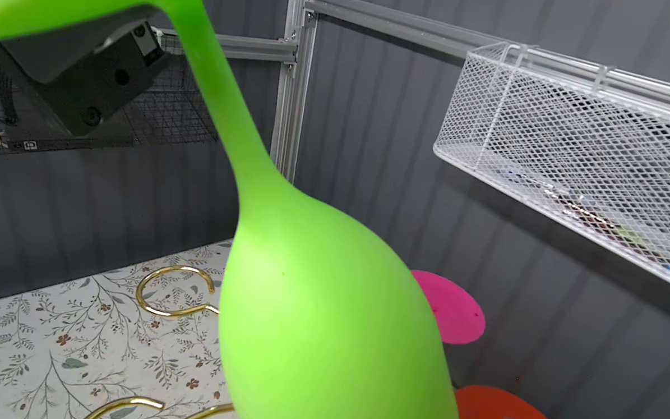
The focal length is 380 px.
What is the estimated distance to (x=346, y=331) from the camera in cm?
10.5

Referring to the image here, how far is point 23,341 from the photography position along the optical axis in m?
0.517

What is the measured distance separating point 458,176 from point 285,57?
41.2cm

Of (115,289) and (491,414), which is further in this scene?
(115,289)

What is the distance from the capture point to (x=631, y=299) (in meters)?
0.442

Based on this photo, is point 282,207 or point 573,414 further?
point 573,414

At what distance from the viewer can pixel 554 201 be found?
388 mm

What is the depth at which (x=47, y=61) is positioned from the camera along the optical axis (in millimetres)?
124

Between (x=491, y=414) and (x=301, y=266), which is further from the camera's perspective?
(x=491, y=414)

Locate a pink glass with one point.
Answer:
(449,308)

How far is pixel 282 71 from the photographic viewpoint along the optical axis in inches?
31.15

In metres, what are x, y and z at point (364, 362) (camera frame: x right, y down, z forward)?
(0.008, 0.041, 0.106)

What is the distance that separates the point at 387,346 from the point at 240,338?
0.044 meters

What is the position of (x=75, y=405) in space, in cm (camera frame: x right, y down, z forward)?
(-33.7, 23.9, 46.0)

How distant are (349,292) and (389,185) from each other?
0.588 metres

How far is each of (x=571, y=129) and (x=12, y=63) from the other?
0.400 m

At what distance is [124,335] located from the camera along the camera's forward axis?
22.20 inches

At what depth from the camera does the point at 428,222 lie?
0.637 meters
